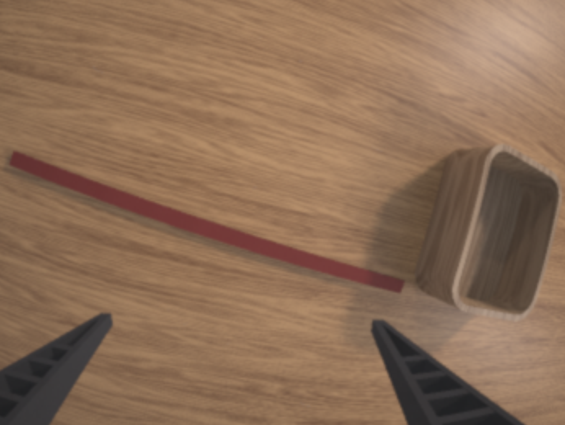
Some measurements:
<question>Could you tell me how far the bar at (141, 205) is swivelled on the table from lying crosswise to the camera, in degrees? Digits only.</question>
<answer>19</answer>
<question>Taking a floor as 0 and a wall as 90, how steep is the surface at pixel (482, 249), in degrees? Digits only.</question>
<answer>0</answer>
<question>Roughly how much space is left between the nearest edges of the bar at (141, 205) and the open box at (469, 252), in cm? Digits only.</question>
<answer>1.3</answer>
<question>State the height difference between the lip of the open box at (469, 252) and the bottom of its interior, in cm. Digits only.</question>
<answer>4.4</answer>
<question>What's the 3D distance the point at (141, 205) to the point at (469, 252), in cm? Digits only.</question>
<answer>25.1</answer>
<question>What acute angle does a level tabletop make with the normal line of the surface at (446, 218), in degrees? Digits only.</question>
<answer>0</answer>
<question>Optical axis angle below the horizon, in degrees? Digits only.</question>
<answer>77</answer>
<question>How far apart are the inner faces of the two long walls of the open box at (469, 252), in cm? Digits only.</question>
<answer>8.8</answer>
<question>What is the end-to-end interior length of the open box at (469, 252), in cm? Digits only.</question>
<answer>11.1</answer>
